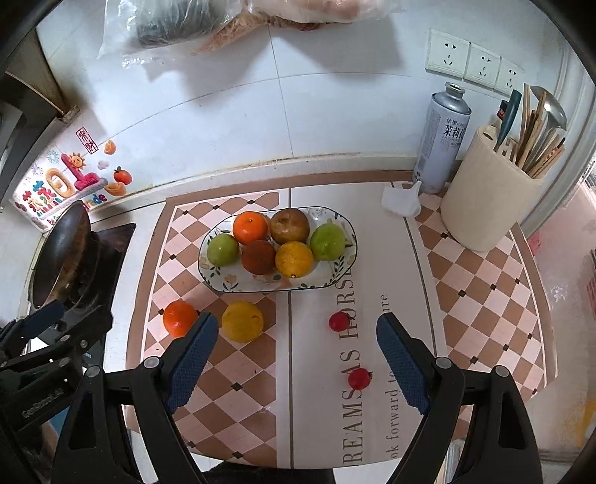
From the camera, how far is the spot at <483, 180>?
It's about 25 cm away.
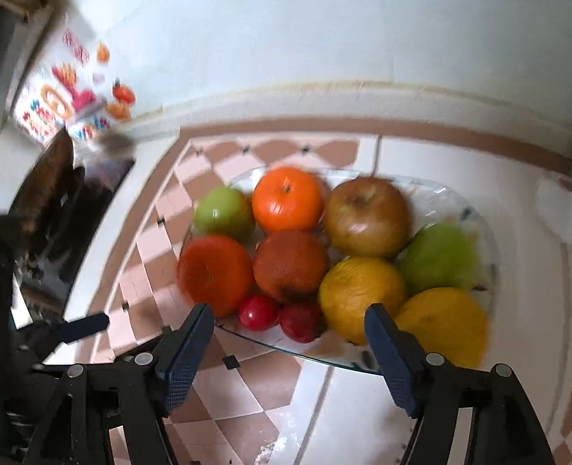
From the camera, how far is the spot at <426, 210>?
It's about 19 cm away.
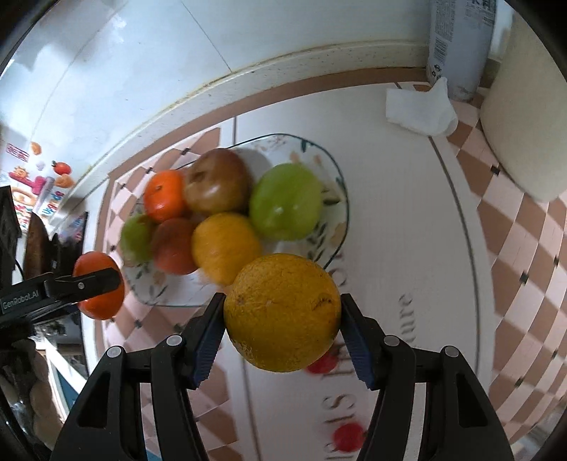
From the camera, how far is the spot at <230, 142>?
It's about 25 cm away.
